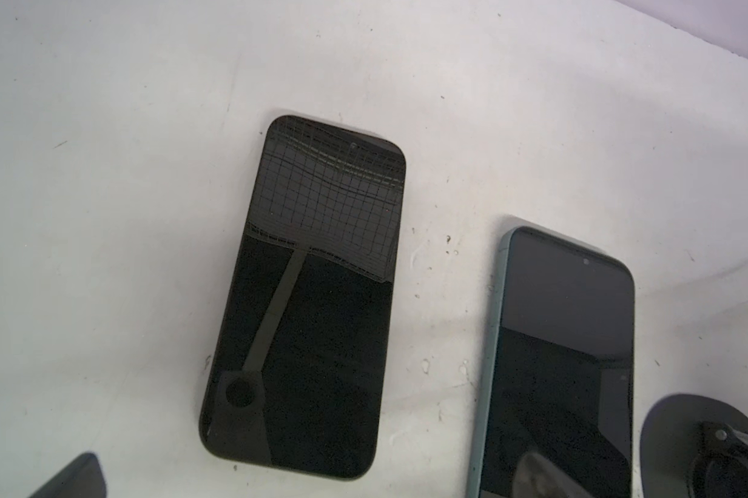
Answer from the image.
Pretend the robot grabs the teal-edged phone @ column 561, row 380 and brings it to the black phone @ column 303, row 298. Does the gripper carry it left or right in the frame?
left

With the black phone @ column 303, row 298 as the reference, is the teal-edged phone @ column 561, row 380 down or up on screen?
down

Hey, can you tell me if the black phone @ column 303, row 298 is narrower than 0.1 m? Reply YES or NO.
YES

